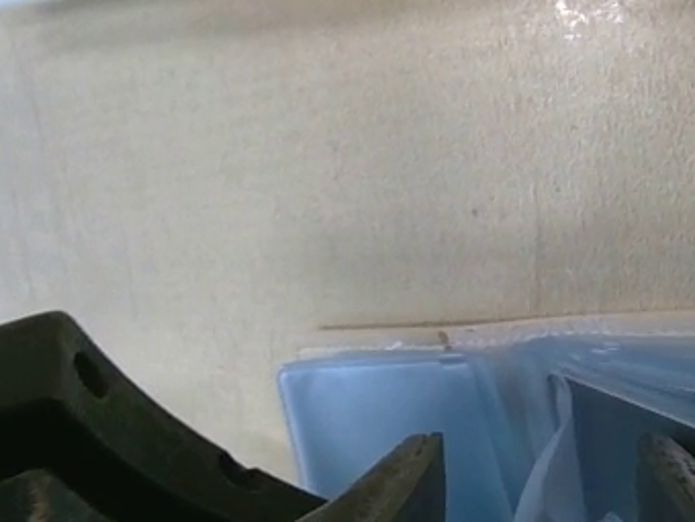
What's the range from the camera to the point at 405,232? 19.6 cm
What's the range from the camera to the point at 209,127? 24.3 cm
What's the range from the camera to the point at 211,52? 23.1 cm
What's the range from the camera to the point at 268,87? 21.8 cm
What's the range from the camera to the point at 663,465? 11.4 cm
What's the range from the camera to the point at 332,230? 21.5 cm
